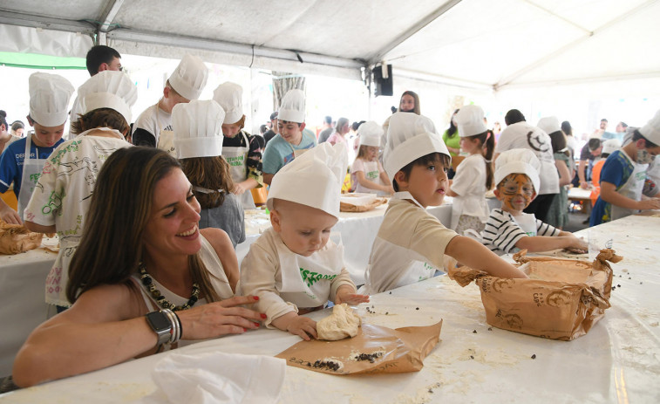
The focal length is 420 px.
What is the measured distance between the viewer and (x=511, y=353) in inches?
46.6

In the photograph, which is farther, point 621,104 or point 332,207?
point 621,104

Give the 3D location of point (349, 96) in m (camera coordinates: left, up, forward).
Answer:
(-0.55, 3.05, 12.23)

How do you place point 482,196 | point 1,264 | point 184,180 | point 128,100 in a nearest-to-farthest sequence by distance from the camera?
point 184,180, point 1,264, point 128,100, point 482,196

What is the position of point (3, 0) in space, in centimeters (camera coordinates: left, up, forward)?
(309, 191, 402)

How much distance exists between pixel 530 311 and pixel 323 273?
0.69 meters

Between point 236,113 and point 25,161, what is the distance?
1.50 m

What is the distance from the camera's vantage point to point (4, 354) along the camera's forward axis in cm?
229

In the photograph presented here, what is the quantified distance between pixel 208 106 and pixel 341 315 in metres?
1.66

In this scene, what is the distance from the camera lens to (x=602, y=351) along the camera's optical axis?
119cm

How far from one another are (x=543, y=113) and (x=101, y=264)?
1563cm

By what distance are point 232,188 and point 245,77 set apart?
7994mm

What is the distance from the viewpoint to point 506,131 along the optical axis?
4.25 meters

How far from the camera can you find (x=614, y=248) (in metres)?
2.53

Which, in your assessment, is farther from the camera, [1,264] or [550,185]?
[550,185]

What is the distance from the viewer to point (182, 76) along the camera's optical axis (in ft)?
10.3

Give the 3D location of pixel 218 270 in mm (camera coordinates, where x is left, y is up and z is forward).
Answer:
(405, -250, 1536)

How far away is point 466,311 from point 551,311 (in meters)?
0.34

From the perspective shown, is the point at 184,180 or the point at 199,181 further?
the point at 199,181

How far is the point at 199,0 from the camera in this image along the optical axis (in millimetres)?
4754

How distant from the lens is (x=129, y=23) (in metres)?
4.75

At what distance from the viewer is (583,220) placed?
809 centimetres

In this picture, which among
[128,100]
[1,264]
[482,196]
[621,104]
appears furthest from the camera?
[621,104]
